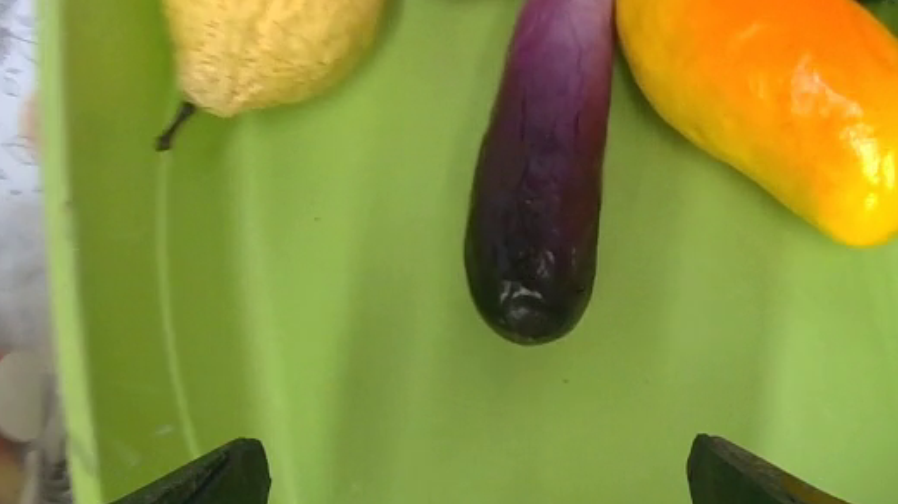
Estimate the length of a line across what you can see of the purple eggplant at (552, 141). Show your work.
True size ≈ 3.8 cm
Endpoints: (484, 135), (605, 146)
Size in pixels = √((605 − 484)² + (146 − 135)²) = 121 px
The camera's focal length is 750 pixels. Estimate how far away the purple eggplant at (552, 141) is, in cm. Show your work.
Depth = focal length × true size ÷ size in pixels = 750 × 3.8 ÷ 121 = 23.6 cm
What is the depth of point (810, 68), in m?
0.21
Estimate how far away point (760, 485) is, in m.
0.11
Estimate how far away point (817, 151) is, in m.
0.21
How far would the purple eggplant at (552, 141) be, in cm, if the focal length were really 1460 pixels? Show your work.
Depth = focal length × true size ÷ size in pixels = 1460 × 3.8 ÷ 121 = 45.9 cm
